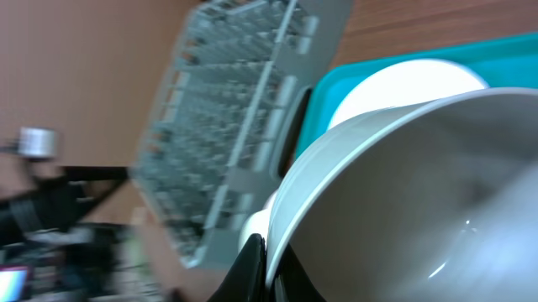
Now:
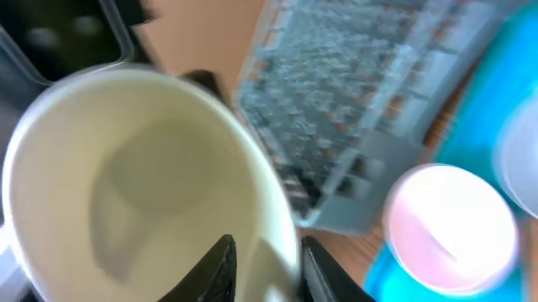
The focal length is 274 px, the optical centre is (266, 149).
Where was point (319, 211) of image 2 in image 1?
[205, 247]
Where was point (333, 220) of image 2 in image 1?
[219, 253]
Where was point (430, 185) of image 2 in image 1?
hidden
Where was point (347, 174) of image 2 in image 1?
[223, 208]
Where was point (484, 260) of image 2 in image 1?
hidden
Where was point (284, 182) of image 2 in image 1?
[179, 234]
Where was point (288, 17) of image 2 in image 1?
[181, 95]
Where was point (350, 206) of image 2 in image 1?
[232, 238]
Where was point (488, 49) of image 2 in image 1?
[305, 105]
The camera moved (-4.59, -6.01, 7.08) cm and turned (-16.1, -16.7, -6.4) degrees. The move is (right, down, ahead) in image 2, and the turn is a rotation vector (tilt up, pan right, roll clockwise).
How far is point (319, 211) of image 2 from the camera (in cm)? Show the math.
Match in image 1: (205, 247)
Lens distortion: small
Corrected for the turn = (205, 247) rotated by (16.1, 16.7, 6.4) degrees = (282, 162)
Shift in y = 162 - 211 = -49 px
Pixels from centre = 162 - 149 = 13 px
Depth = (focal length × move down - pixels from centre × move ahead) / shift = (274 × (-6.01) - 13 × 7.08) / (-49) = (-1646.74 - 92.04) / (-49) = -1738.78 / (-49) = 35.5 cm
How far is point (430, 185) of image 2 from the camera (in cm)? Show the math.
Match in image 1: hidden, so can't triangulate
Estimated depth ≈ 29.1 cm
